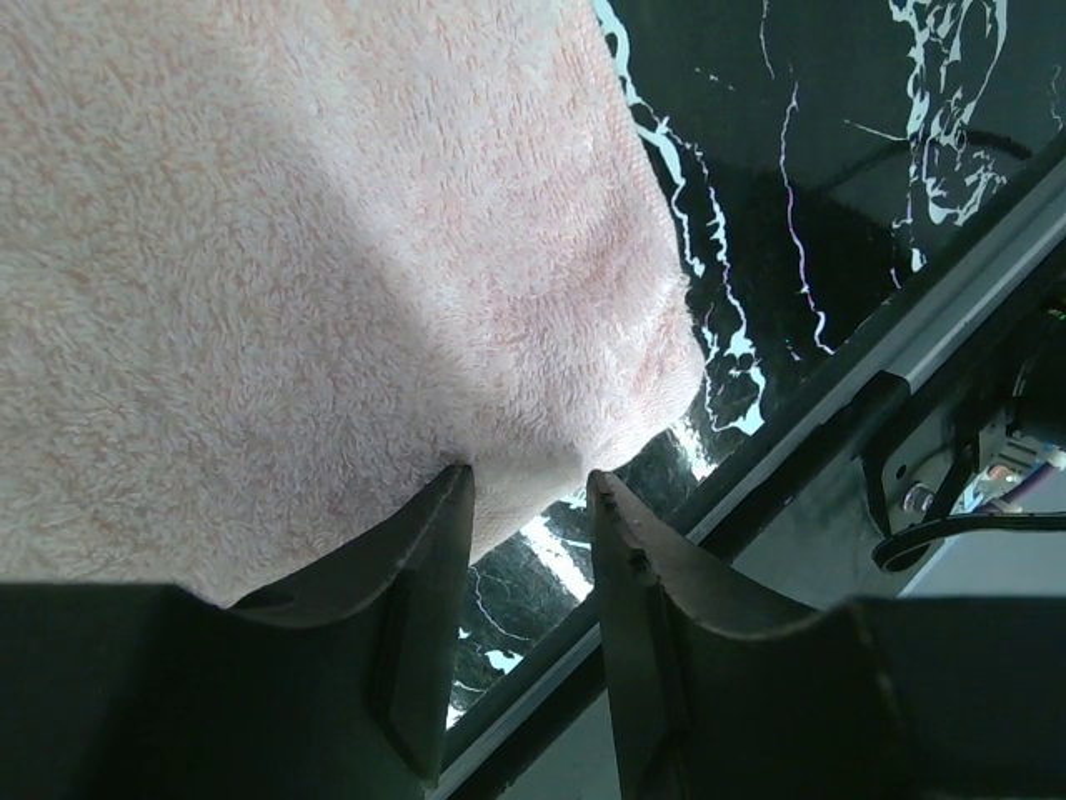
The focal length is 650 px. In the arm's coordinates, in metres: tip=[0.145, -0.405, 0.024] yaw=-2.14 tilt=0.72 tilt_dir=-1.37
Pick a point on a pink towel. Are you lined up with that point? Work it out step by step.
Pink towel: pixel (335, 249)
Spot straight below the gripper: (513, 478)
Offset right in the image ≈ -0.036 m
Offset up in the image ≈ 0.056 m
Image right, in the arm's axes = (cos(yaw), sin(yaw)) = (cos(-2.14), sin(-2.14)) = (-0.539, -0.842)
Image up, in the arm's axes = (-sin(yaw), cos(yaw)) = (0.842, -0.539)
Move = offset right × image right + offset up × image up = -0.036 × (-0.539, -0.842) + 0.056 × (0.842, -0.539) = (0.067, 0.000) m
Target = tip + move = (0.145, -0.405) + (0.067, 0.000) = (0.212, -0.405) m
Distance to move = √(0.067² + 0.000²) = 0.067 m
Lined up (within 0.02 m)? 0.067 ≥ 0.02, so no
